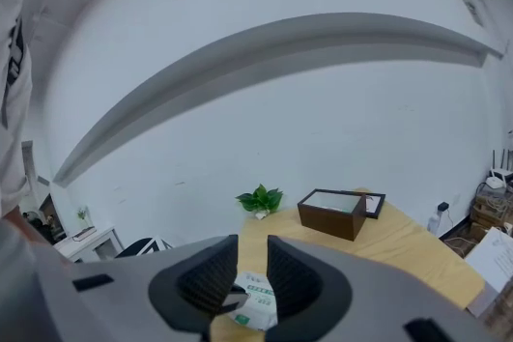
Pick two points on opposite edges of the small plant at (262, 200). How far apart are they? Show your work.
Real span ≈ 19.2 cm
Edge pixels: (245, 209), (280, 191)
Span in the image = √((280 - 245)² + (209 - 191)²) = 39 px
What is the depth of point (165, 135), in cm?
73.1
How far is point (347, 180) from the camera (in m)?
0.625
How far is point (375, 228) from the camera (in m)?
0.361
